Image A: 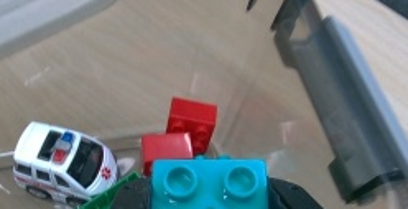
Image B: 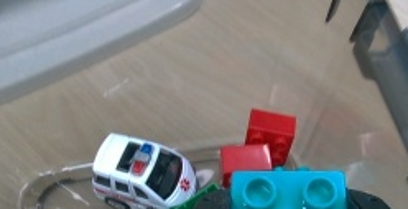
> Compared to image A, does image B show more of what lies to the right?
no
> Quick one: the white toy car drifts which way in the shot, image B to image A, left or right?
left
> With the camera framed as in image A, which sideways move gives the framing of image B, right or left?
left
